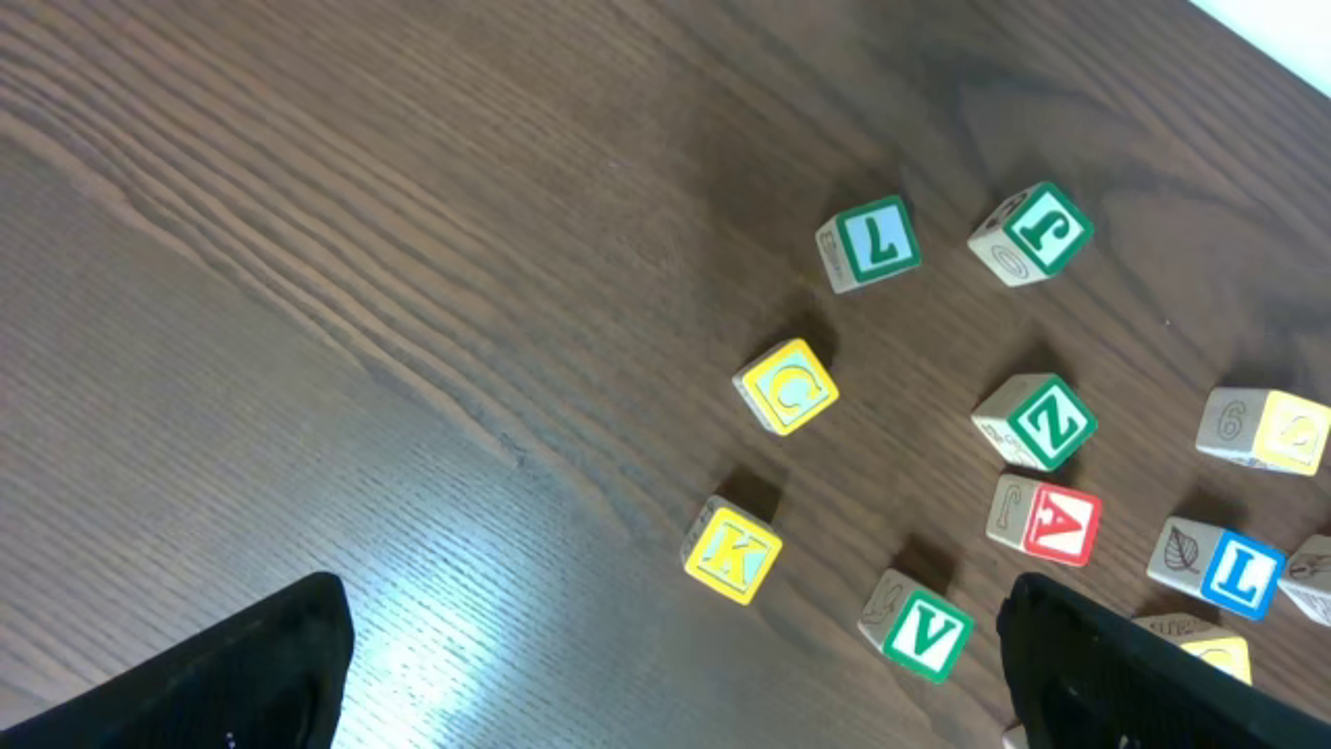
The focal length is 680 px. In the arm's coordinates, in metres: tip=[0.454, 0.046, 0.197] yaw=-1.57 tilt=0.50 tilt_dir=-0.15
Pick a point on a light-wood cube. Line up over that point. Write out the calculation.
Light-wood cube: pixel (1263, 427)
Where the gripper would land: (632, 469)
Gap right in the picture: about 0.266 m
Gap up in the picture: about 0.021 m
Picture right, in the arm's axes = (cos(yaw), sin(yaw)) = (cos(-1.57), sin(-1.57)) = (0.001, -1.000)
Picture up, in the arm's axes = (-sin(yaw), cos(yaw)) = (1.000, 0.001)
Move = gap right * picture right + gap up * picture up = 0.266 * (0.001, -1.000) + 0.021 * (1.000, 0.001) = (0.021, -0.266) m
Goal = tip + move = (0.454, 0.046) + (0.021, -0.266) = (0.475, -0.220) m
Length of the move = sqrt(0.021^2 + (-0.266)^2) = 0.267 m
Lined up already (within 0.02 m)? 0.267 >= 0.02, so no
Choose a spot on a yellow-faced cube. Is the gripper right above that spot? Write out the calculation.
Yellow-faced cube: pixel (783, 383)
Where the gripper would land: (632, 469)
Gap right in the picture: about 0.059 m
Gap up in the picture: about 0.038 m
Picture right, in the arm's axes = (cos(yaw), sin(yaw)) = (cos(-1.57), sin(-1.57)) = (0.001, -1.000)
Picture up, in the arm's axes = (-sin(yaw), cos(yaw)) = (1.000, 0.001)
Move = gap right * picture right + gap up * picture up = 0.059 * (0.001, -1.000) + 0.038 * (1.000, 0.001) = (0.038, -0.059) m
Goal = tip + move = (0.454, 0.046) + (0.038, -0.059) = (0.492, -0.013) m
Length of the move = sqrt(0.038^2 + (-0.059)^2) = 0.070 m
Lined up (within 0.02 m)? 0.070 >= 0.02, so no
